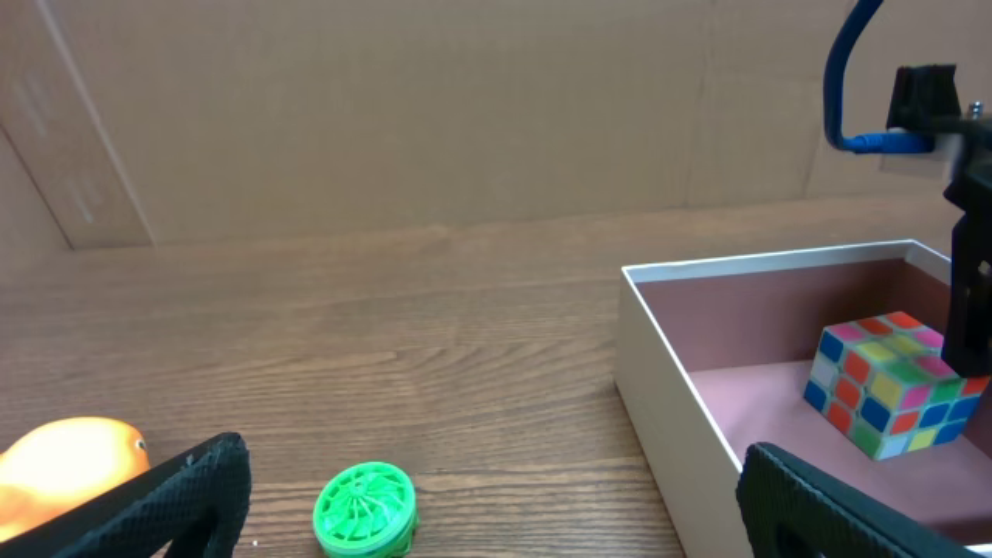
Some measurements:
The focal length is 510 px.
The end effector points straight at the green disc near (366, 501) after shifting 7 cm to the left and 14 cm down.
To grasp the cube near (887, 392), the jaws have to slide right.
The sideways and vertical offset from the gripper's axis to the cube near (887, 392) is 21 cm to the right and 10 cm down.
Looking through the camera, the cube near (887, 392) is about 26 cm away.
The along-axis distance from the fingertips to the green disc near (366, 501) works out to 11 cm.
